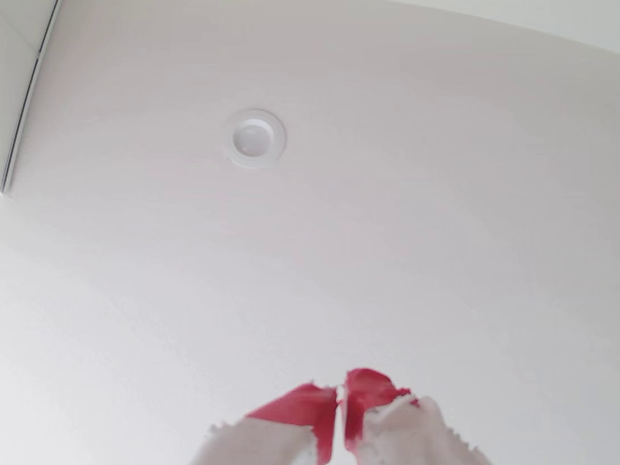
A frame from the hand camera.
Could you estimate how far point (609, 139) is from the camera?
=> Approximately 925 millimeters
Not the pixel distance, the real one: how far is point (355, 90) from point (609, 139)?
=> Approximately 383 millimeters
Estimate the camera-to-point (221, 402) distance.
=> Approximately 837 millimeters
